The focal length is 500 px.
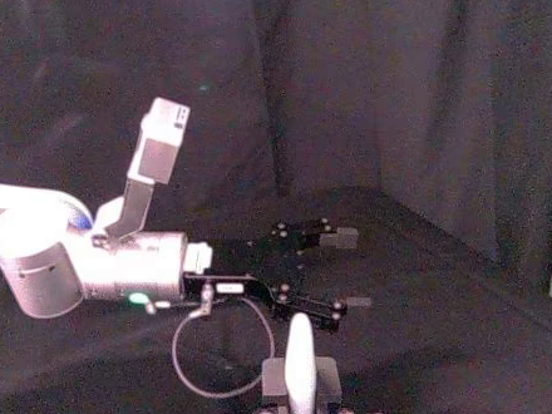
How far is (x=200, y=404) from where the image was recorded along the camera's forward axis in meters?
0.428

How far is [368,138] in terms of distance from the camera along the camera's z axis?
2.866 feet

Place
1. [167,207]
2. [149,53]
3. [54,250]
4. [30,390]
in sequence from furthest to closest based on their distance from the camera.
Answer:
[167,207], [149,53], [30,390], [54,250]

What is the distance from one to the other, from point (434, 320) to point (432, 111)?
0.445 m

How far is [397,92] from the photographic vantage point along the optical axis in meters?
0.838

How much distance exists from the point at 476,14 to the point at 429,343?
21.80 inches

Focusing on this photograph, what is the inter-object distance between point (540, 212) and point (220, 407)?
0.672 m

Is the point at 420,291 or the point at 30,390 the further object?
the point at 420,291

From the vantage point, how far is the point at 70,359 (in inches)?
19.42

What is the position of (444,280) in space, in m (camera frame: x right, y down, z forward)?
(0.200, 0.087, 0.593)

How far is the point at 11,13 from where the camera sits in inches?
26.54

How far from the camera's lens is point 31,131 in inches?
29.26

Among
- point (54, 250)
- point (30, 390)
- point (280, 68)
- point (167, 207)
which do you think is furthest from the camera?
point (167, 207)

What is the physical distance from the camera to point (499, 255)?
91.1cm

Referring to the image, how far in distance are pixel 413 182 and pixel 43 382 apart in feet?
2.223

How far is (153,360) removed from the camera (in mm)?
483

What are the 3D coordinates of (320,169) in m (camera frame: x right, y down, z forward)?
(0.080, -0.067, 0.888)

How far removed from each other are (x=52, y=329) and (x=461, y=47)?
726 millimetres

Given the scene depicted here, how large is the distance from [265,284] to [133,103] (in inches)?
18.92

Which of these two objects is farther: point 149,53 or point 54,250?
point 149,53

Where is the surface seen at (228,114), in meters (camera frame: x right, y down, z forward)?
(-0.077, -0.152, 0.808)

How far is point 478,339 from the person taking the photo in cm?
49.0

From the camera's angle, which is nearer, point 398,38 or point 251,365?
point 251,365
